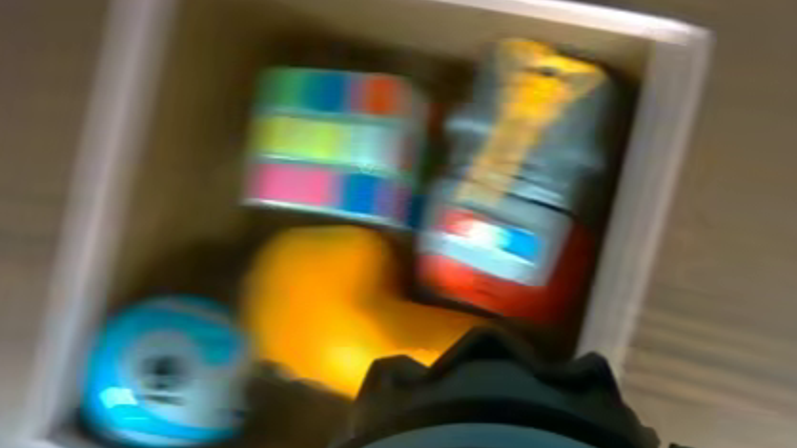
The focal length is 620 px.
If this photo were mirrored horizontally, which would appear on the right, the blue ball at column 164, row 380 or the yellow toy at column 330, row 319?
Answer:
The blue ball
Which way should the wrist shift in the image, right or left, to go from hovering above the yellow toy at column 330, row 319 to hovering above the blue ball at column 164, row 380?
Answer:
Left
